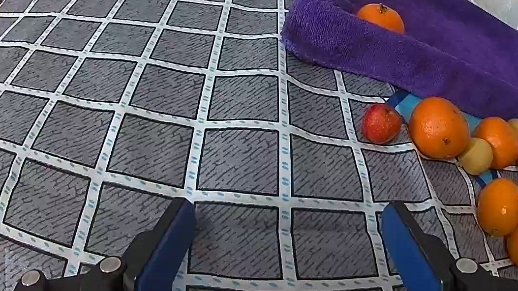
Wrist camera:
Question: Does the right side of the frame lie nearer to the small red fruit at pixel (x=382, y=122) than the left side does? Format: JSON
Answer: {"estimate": "yes"}

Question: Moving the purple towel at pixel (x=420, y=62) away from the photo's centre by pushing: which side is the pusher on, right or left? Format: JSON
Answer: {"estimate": "left"}

